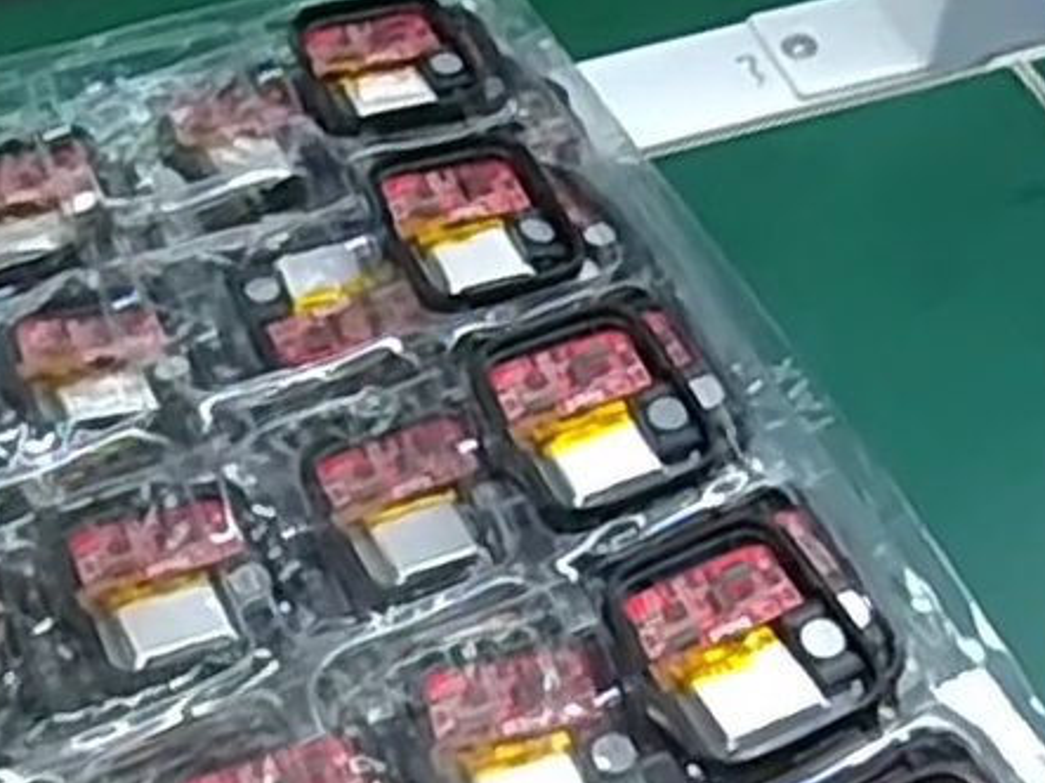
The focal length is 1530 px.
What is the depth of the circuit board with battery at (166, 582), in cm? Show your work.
Endpoints: (78, 592), (244, 546)
True size ≈ 3.2 cm
Size in the image = √((244 - 78)² + (592 - 546)²) = 172 px
Distance from the camera = focal length × true size / size in the image = 1530 × 3.2 / 172 = 28.5 cm
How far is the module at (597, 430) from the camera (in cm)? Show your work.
Endpoints: (490, 453), (688, 374)
True size ≈ 4.0 cm
Size in the image = √((688 - 490)² + (453 - 374)²) = 213 px
Distance from the camera = focal length × true size / size in the image = 1530 × 4.0 / 213 = 28.7 cm
